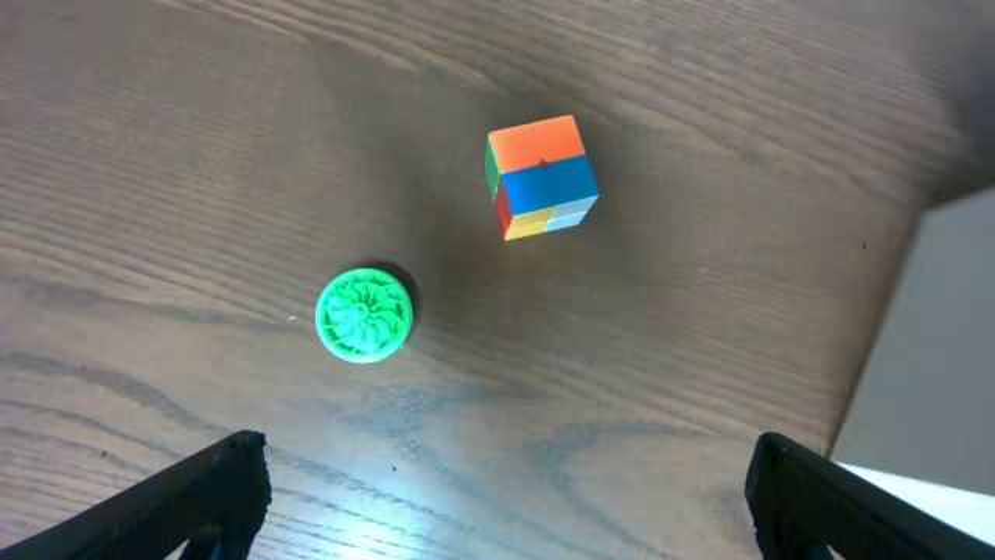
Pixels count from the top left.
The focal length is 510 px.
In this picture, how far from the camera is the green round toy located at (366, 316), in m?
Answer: Around 0.27 m.
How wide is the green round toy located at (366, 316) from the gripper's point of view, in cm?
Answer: Something like 5 cm.
